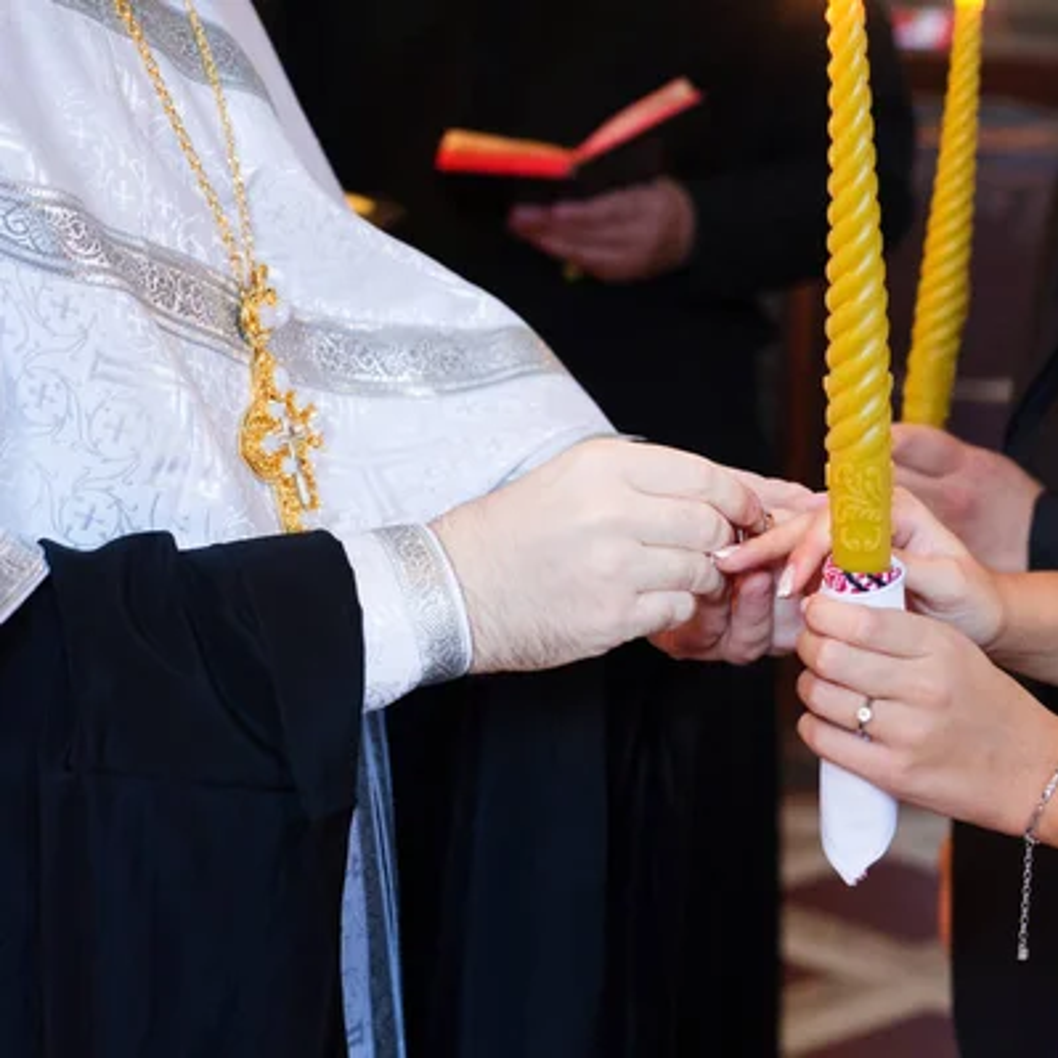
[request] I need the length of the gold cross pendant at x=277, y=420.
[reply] about 0.11 m
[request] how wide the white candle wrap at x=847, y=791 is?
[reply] about 0.03 m
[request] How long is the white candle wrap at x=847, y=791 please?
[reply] about 0.13 m
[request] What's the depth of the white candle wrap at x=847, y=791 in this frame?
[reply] about 1.26 m
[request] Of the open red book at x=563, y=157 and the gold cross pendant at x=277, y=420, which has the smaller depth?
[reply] the gold cross pendant
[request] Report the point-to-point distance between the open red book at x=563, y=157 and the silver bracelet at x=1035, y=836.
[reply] about 0.90 m
